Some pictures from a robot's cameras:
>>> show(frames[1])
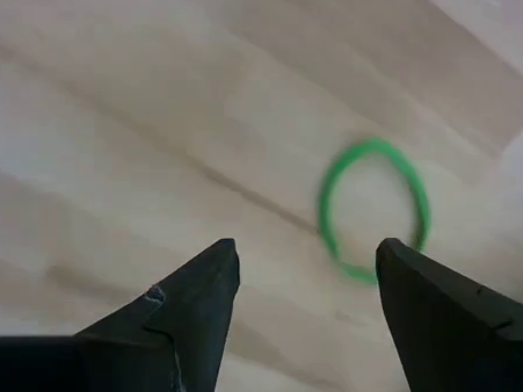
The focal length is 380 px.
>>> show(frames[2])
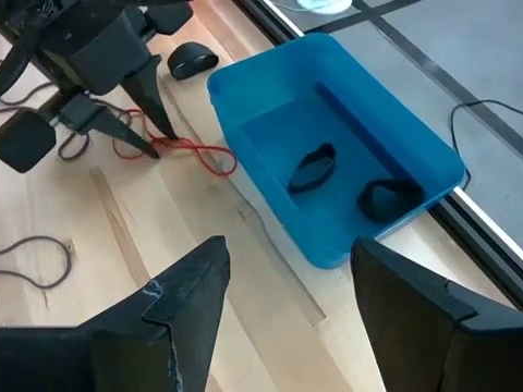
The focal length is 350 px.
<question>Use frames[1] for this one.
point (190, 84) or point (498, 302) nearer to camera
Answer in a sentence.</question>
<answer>I'd say point (498, 302).</answer>
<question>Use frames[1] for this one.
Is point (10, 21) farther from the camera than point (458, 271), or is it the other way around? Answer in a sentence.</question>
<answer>It's point (458, 271).</answer>
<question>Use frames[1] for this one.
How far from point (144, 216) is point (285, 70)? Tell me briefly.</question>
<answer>approx 3.3 inches</answer>
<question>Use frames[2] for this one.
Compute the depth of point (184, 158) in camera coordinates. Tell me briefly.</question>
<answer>Estimated at 13.1 inches.</answer>
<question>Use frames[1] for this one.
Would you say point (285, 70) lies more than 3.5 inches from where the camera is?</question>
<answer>yes</answer>
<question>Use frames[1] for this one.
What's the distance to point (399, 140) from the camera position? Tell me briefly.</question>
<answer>Maybe 5.7 inches.</answer>
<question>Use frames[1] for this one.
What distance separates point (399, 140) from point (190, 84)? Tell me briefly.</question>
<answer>Approximately 3.3 inches.</answer>
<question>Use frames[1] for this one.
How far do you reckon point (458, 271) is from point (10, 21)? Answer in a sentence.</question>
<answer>That's roughly 8.1 inches.</answer>
